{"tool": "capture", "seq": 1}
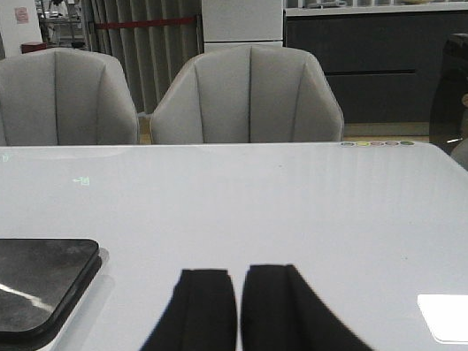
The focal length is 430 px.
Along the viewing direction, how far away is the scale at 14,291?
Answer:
Close to 38.3 centimetres.
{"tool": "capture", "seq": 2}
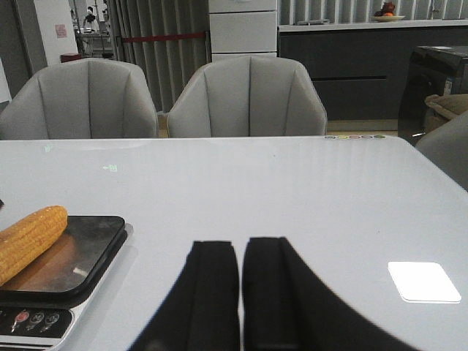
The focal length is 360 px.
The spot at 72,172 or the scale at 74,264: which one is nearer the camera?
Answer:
The scale at 74,264 is closest.
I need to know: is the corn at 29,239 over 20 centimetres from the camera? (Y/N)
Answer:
Y
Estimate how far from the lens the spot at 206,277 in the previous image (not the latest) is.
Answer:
Its depth is about 11.5 centimetres.
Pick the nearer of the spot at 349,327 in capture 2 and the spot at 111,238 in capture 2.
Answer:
The spot at 349,327 in capture 2, by the look of it.
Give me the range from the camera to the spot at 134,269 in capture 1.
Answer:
47.5 centimetres or so.
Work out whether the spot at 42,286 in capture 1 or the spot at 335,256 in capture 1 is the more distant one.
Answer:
The spot at 335,256 in capture 1 is the farther one.
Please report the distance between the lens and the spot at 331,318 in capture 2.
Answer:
7.3 centimetres.
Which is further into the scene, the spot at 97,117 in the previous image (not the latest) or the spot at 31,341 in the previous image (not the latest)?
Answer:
I think the spot at 97,117 in the previous image (not the latest).
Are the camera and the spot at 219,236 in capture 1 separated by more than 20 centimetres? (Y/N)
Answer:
Y
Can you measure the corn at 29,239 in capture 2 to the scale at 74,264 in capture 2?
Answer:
Best guess: 5.1 centimetres.
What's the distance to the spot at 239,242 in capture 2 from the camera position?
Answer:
Close to 47.0 centimetres.
